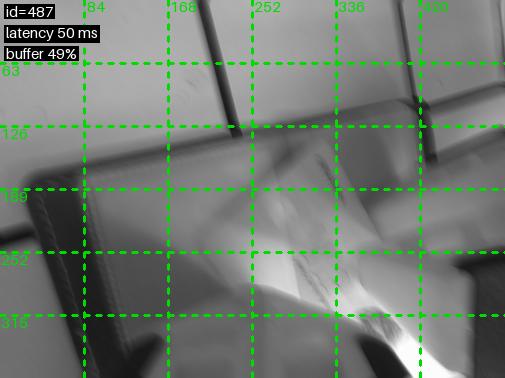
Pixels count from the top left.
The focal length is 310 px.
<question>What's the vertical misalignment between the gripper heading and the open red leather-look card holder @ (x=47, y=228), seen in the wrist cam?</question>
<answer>up by 1.2 inches</answer>
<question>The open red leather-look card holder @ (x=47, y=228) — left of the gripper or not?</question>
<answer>yes</answer>
